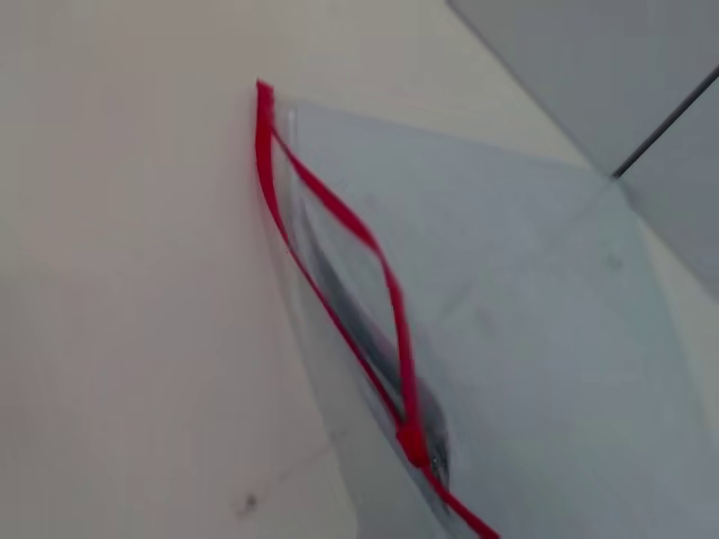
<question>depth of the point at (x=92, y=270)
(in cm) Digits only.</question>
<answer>27.4</answer>
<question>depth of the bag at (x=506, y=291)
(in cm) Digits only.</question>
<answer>36.7</answer>
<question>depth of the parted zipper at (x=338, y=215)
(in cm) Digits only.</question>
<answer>34.1</answer>
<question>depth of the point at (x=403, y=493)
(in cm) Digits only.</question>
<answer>27.6</answer>
